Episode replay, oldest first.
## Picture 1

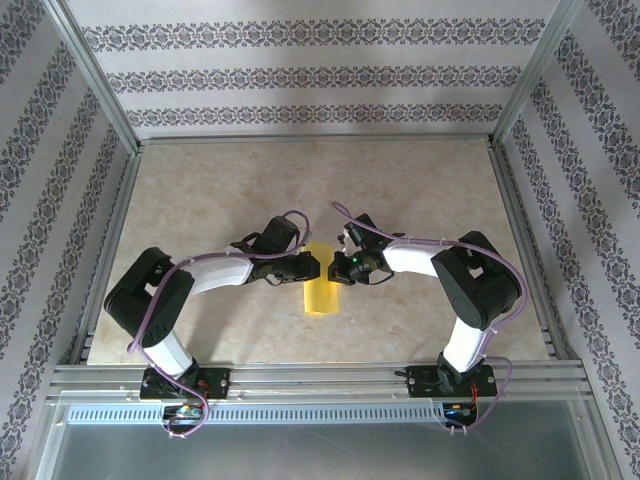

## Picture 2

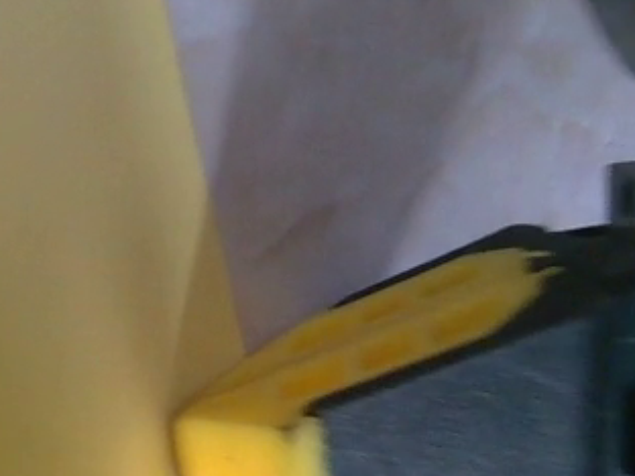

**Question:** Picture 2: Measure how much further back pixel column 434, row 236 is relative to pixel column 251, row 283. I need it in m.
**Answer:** 0.041

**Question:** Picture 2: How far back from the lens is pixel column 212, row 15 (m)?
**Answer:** 0.137

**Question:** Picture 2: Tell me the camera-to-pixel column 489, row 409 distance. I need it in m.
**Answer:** 0.101

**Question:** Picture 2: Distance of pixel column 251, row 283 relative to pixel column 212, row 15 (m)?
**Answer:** 0.047

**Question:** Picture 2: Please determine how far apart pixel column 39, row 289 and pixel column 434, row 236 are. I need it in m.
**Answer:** 0.099

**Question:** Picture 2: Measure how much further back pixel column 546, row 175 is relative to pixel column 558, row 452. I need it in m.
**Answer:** 0.121

